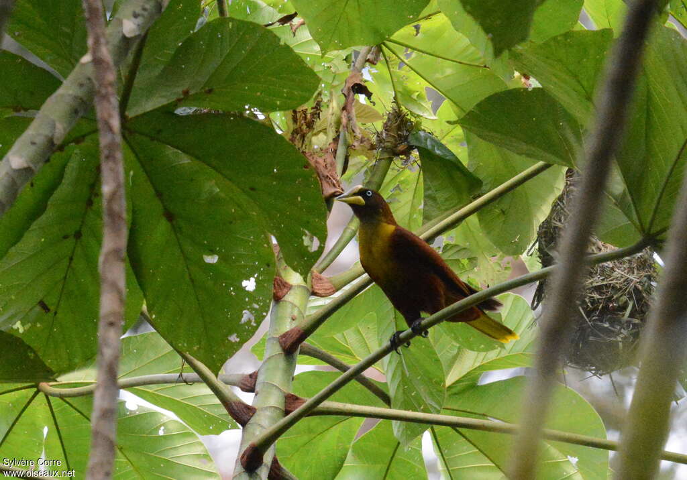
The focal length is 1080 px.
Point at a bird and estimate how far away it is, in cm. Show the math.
Location: (412, 270)
Edges: (336, 197), (506, 342)
Size in the image = √((506 − 336)² + (342 − 197)²) = 223 px
True size ≈ 42.0 cm
Depth = focal length × true size / size in the image = 1080 × 42.0 / 223 = 203.4 cm
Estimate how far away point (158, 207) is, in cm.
161.6
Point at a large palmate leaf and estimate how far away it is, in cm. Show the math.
Location: (215, 224)
Edges: (210, 366), (219, 114)
Size in the image = √((219 − 210)² + (366 − 114)²) = 252 px
True size ≈ 37.6 cm
Depth = focal length × true size / size in the image = 1080 × 37.6 / 252 = 161.1 cm
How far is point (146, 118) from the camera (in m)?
1.56
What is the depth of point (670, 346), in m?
0.85
